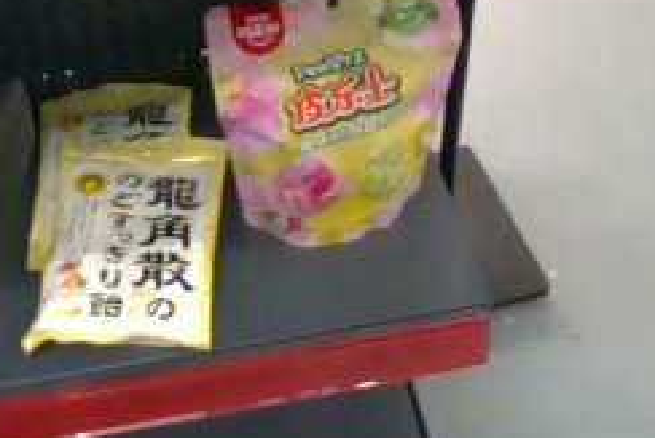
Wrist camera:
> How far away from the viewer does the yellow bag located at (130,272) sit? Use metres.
Its depth is about 0.652 m.
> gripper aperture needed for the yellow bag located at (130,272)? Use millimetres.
Just about 117 mm.
